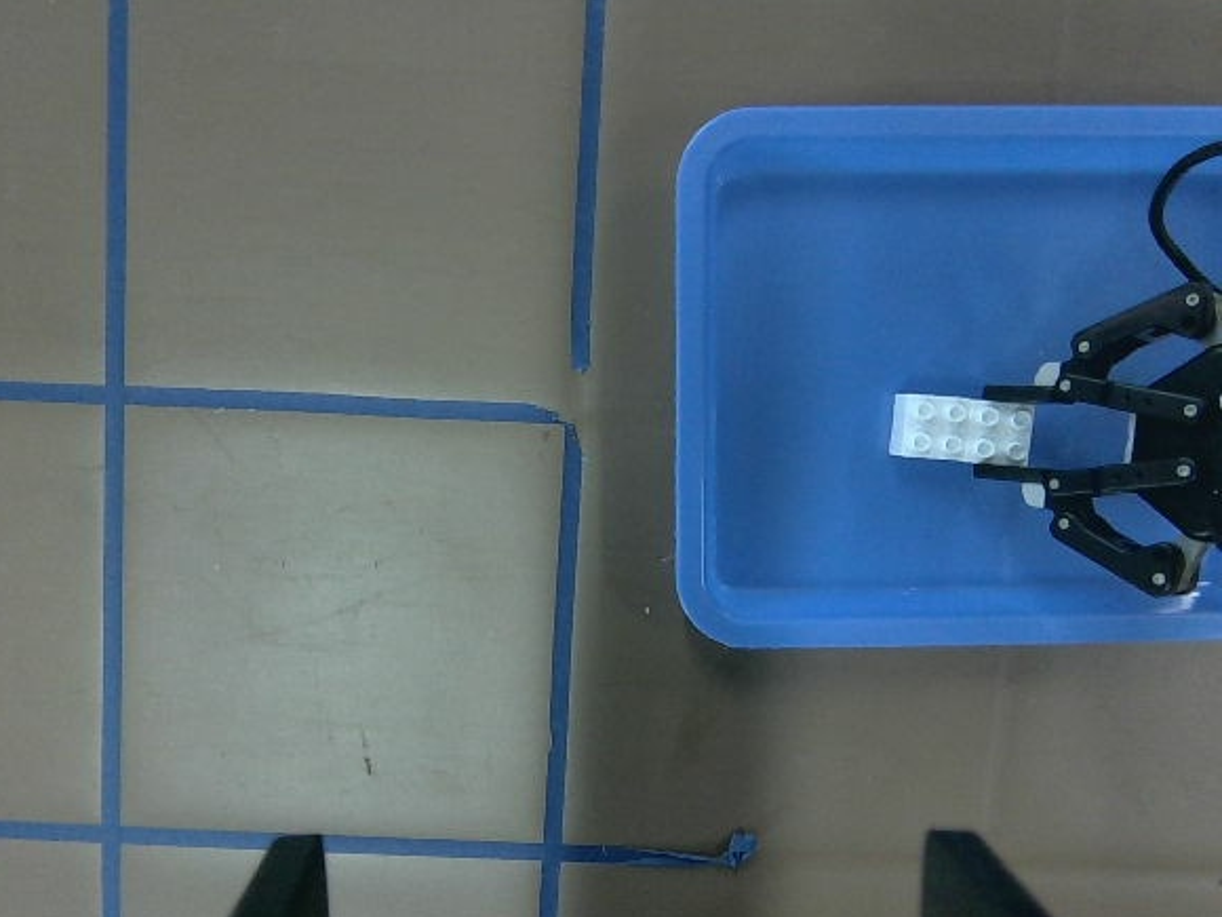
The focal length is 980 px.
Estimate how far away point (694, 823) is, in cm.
53.8
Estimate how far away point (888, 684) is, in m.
0.531
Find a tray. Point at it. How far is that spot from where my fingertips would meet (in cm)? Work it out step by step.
Where the fingertips would meet: at (629, 843), depth ≈ 16.0 cm
Tray: at (877, 251), depth ≈ 50.8 cm
Forward = object depth − fingertip depth = 50.8 − 16.0 = 34.8 cm
Right of the fingertips ≈ 15.6 cm
Down from the fingertips ≈ -18.3 cm
Distance = √(forward² + right² + down²) = √(34.8² + 15.6² + (-18.3)²) = 42.3 cm
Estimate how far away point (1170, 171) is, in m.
0.497
